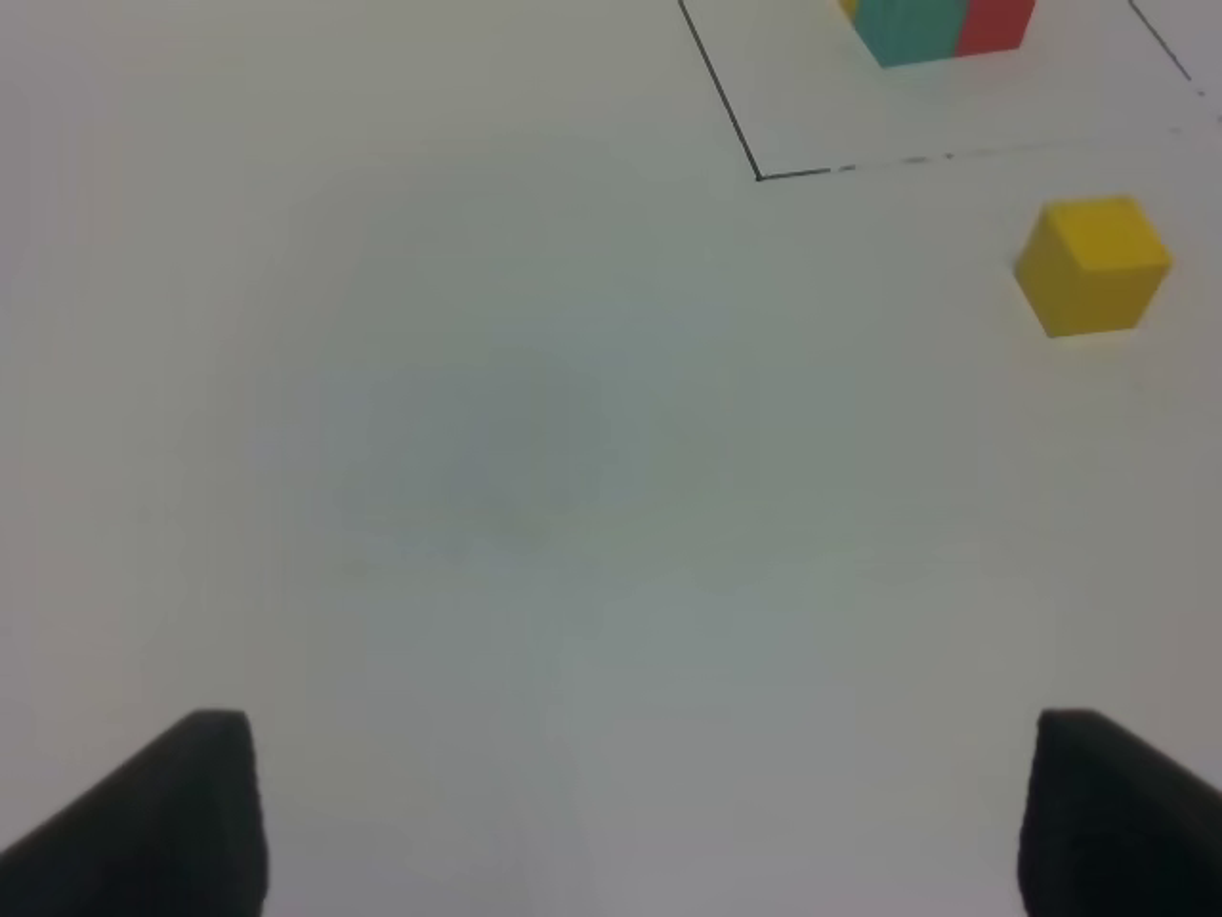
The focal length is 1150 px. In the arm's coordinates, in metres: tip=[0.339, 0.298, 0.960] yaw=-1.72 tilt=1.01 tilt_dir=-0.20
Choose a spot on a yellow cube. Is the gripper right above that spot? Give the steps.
Yellow cube: at (1089, 266)
Going straight down, the gripper lands: below the image
Gap right in the image ≈ 0.200 m
Gap up in the image ≈ 0.277 m
Image right, in the arm's axes = (cos(yaw), sin(yaw)) = (cos(-1.72), sin(-1.72)) = (-0.149, -0.989)
Image up, in the arm's axes = (-sin(yaw), cos(yaw)) = (0.989, -0.149)
Move = gap right × image right + gap up × image up = 0.200 × (-0.149, -0.989) + 0.277 × (0.989, -0.149) = (0.244, -0.239) m
New position = tip + move = (0.339, 0.298) + (0.244, -0.239) = (0.583, 0.059) m
Distance to move = √(0.244² + (-0.239)²) = 0.342 m
Lined up (within 0.02 m)? 0.342 ≥ 0.02, so no
